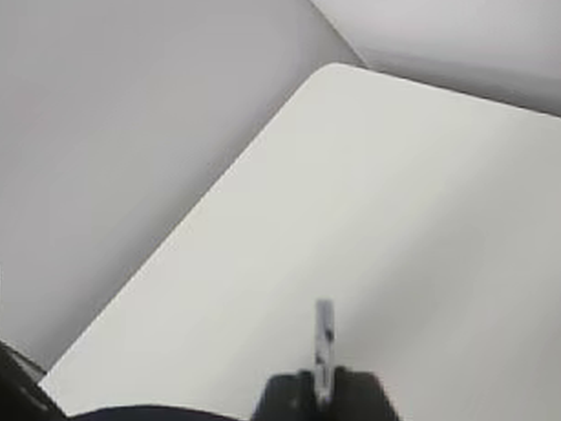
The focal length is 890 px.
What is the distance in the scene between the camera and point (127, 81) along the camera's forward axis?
0.732 meters

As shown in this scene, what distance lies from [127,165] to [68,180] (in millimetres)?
48

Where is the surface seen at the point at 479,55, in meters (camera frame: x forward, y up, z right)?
(0.592, 0.102, 0.132)

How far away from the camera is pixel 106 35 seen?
2.351ft

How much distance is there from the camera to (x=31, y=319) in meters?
0.758

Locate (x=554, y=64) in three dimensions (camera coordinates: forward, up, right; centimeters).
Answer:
(52.1, 8.5, 16.0)

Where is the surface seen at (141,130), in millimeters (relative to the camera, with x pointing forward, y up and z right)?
(748, 65, -114)

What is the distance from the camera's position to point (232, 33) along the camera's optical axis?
0.757m

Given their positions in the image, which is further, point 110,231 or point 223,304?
point 110,231

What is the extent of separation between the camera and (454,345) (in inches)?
16.86

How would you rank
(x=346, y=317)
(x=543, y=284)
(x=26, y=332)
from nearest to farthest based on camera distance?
(x=543, y=284), (x=346, y=317), (x=26, y=332)

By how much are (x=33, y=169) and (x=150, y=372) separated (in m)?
0.199

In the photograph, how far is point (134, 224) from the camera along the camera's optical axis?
769 millimetres

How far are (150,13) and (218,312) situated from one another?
0.254 metres

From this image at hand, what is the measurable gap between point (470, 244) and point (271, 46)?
0.357m

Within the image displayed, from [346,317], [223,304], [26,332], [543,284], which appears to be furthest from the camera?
[26,332]

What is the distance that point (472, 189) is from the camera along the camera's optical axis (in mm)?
504

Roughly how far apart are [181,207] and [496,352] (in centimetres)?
42.3

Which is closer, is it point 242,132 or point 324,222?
point 324,222

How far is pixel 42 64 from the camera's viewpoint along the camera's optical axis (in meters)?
0.703

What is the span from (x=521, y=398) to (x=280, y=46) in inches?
18.52

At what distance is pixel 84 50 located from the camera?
713 millimetres
